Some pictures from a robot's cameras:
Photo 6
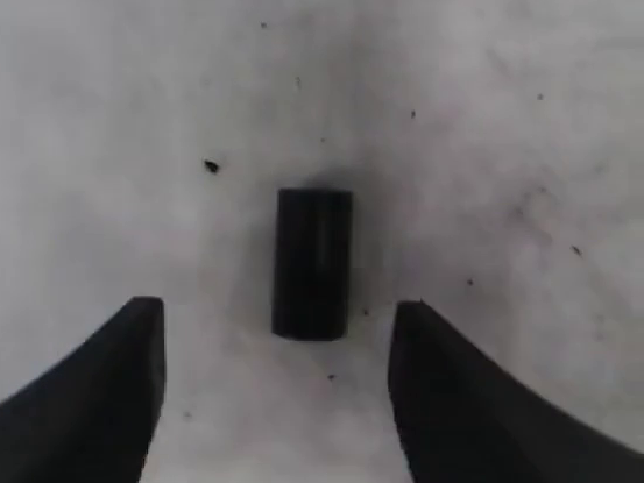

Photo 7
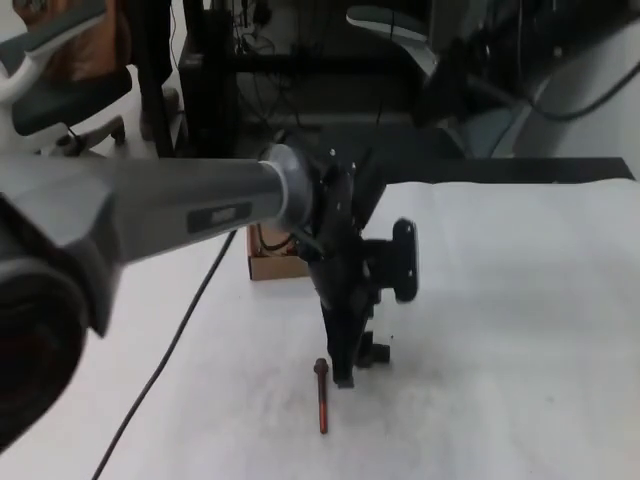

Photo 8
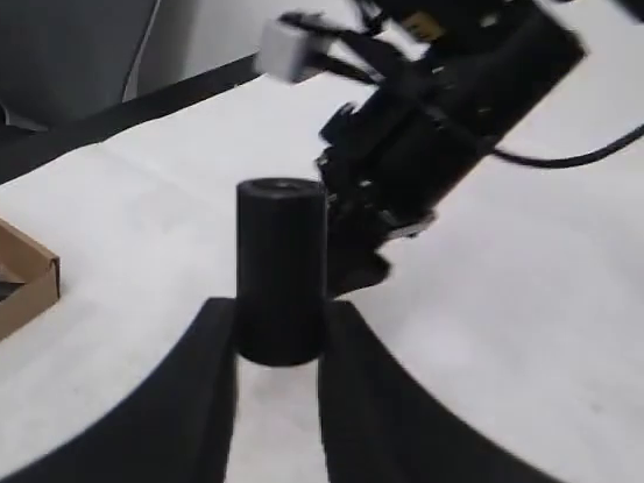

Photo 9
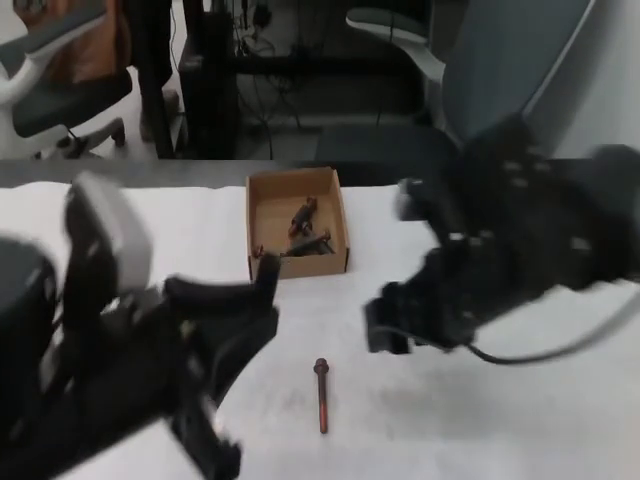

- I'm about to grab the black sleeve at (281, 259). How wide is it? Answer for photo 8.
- The real width of the black sleeve at (281, 259) is roughly 0.7 inches.
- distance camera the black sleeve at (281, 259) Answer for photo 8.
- The distance between the lens and the black sleeve at (281, 259) is 4.5 inches.
